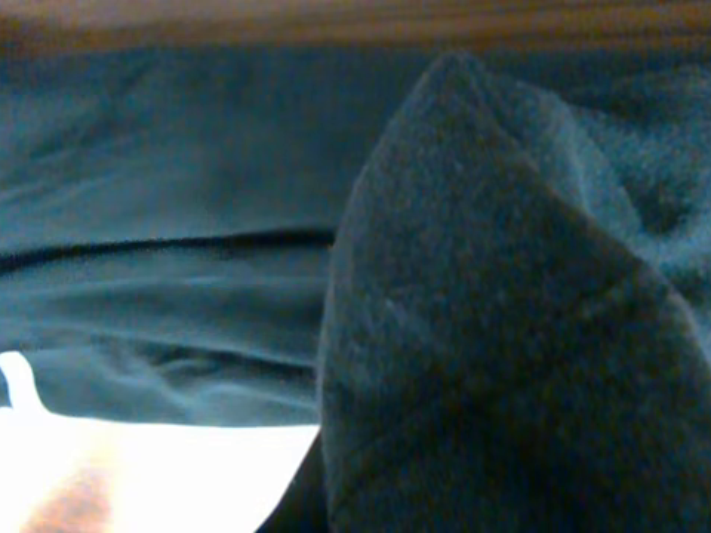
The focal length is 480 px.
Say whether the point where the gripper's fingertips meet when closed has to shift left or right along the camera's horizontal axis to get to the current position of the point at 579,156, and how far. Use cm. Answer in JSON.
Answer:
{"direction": "right", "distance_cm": 5.9}

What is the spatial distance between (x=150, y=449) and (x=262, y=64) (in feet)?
0.691

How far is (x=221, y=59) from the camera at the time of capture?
0.156 meters

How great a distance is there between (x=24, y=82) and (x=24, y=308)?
92 millimetres

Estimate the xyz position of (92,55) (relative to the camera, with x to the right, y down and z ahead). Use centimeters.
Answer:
(-8.9, -7.2, 16.5)

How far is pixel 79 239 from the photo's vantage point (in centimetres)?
18.8

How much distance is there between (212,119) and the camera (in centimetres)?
16.3

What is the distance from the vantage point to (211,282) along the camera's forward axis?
0.602 ft

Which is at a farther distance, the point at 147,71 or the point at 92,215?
the point at 92,215

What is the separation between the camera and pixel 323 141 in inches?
6.15

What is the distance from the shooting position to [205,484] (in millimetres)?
260

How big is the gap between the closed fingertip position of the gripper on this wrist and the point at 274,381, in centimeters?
10.8

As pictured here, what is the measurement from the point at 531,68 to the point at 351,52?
52 millimetres

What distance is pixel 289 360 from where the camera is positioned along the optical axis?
18.6 cm

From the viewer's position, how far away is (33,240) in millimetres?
192

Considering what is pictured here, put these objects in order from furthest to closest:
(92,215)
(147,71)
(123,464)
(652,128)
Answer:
(123,464) > (92,215) > (147,71) > (652,128)

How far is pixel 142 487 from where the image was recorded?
0.279m

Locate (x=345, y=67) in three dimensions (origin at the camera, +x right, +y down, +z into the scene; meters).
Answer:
(-0.003, -0.060, 0.145)

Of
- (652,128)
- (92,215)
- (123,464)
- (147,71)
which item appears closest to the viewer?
(652,128)

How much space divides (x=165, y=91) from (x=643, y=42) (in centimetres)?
14.6

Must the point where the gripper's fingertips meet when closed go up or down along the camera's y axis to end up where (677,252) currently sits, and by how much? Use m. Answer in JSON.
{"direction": "up", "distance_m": 0.039}

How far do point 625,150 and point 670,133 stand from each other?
1.1 centimetres

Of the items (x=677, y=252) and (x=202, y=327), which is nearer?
(x=677, y=252)

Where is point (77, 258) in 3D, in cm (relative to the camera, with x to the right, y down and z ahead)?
(-10.9, -0.3, 19.1)

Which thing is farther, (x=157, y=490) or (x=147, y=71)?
(x=157, y=490)

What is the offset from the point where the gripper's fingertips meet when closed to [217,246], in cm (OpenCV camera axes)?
(-5.4, -4.2, 8.4)

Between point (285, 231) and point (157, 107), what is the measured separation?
60 mm
